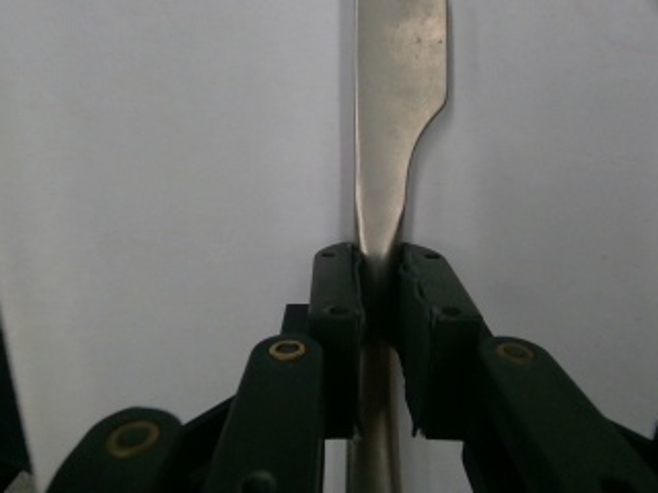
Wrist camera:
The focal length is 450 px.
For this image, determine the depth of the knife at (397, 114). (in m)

The depth is 0.088 metres.

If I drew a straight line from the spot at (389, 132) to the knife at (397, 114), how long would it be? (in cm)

My estimate is 0.4 centimetres.

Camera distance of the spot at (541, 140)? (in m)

It's 0.107 metres away.

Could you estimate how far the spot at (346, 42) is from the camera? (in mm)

It's 91 millimetres away.

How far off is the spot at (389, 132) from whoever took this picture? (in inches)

I'd say 3.5 inches.

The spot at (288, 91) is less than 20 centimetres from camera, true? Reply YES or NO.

YES.

